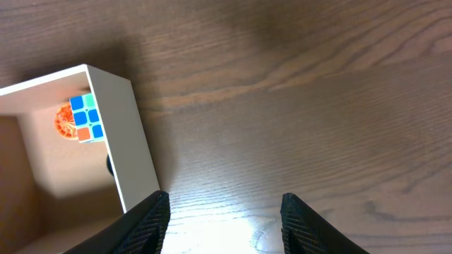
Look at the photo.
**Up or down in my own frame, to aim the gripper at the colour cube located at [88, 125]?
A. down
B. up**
A

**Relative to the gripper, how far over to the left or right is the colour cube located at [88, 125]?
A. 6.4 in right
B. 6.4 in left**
B

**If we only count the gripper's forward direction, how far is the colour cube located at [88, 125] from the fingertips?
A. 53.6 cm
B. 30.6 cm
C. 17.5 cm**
C

